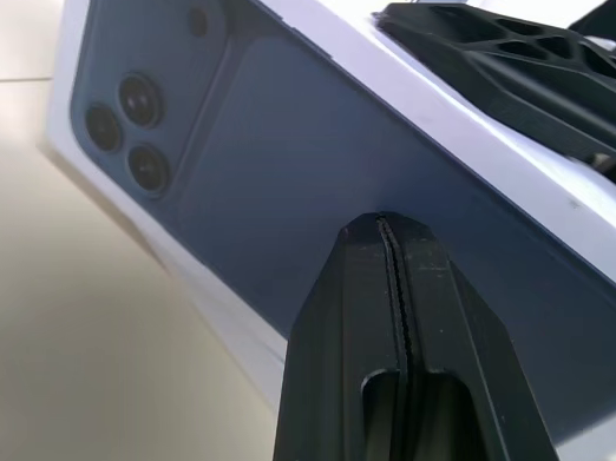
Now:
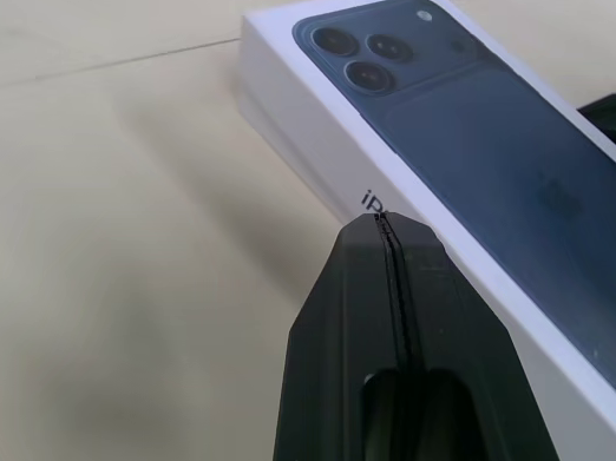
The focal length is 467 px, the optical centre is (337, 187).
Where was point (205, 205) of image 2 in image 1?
out of view
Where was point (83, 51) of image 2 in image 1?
out of view
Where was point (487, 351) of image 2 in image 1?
on the gripper
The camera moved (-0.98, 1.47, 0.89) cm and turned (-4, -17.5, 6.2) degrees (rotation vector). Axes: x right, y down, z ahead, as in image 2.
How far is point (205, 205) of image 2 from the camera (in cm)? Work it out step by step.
In image 1: out of view, so can't triangulate
Depth by eye ≈ 15.3 cm
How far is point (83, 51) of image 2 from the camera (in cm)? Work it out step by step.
In image 1: out of view, so can't triangulate
Depth by eye ≈ 19.2 cm
